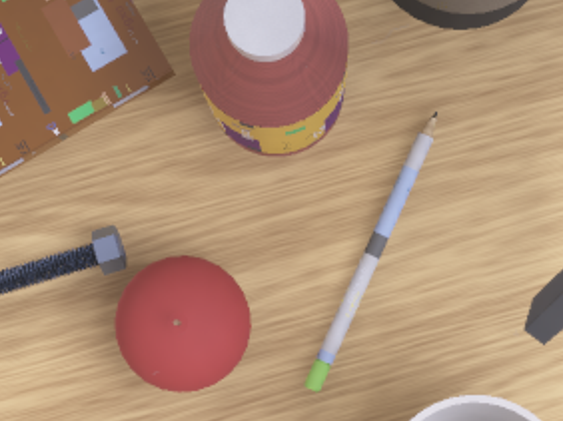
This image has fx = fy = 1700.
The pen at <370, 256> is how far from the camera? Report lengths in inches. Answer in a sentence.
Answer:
From the look of it, the pen at <370, 256> is 31.2 inches from the camera.
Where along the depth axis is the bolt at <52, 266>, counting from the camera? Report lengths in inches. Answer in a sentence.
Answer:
The photo places the bolt at <52, 266> at a depth of 31.1 inches.
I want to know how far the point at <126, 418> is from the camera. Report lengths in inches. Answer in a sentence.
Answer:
From the look of it, the point at <126, 418> is 31.4 inches from the camera.
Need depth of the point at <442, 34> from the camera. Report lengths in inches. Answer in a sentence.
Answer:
The camera depth at the point at <442, 34> is 31.8 inches.
